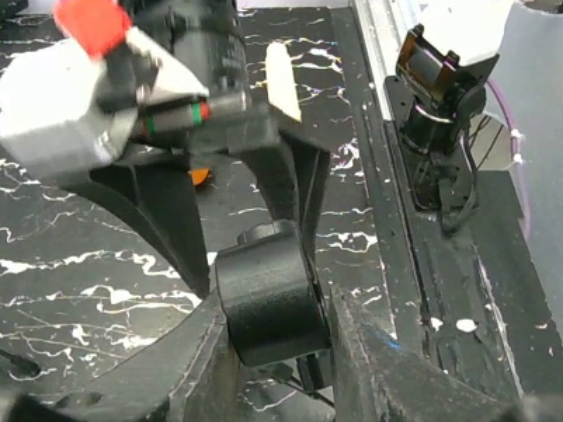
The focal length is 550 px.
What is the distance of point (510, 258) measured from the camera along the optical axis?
55.2 cm

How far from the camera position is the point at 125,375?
0.280 feet

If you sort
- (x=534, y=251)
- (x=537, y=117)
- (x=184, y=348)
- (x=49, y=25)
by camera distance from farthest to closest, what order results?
(x=49, y=25) > (x=537, y=117) > (x=534, y=251) > (x=184, y=348)

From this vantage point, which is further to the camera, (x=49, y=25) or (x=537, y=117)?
(x=49, y=25)

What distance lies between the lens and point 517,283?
537 mm

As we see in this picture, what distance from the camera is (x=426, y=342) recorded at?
507mm

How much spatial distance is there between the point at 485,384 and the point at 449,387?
45.3 cm

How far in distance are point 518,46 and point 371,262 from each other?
405mm

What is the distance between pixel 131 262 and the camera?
53.8cm

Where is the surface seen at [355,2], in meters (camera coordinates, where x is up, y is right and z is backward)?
(0.295, 0.105, -0.783)

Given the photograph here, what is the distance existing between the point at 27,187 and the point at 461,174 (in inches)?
18.31

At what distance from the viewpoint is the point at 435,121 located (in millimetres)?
571

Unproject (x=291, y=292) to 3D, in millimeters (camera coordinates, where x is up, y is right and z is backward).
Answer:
(-18, 2, -119)

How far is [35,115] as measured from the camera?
187mm

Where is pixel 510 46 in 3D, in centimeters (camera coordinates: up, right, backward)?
(22.1, 30.8, -73.8)

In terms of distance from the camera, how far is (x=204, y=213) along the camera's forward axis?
572mm

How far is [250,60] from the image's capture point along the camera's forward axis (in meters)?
0.702

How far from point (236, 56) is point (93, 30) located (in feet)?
0.351

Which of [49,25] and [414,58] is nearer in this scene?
[414,58]

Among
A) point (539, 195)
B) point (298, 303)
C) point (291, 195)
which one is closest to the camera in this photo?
point (298, 303)

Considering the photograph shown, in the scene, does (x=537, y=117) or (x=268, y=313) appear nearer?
(x=268, y=313)

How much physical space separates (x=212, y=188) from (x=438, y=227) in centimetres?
24.2

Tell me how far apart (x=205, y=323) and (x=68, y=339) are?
431 mm
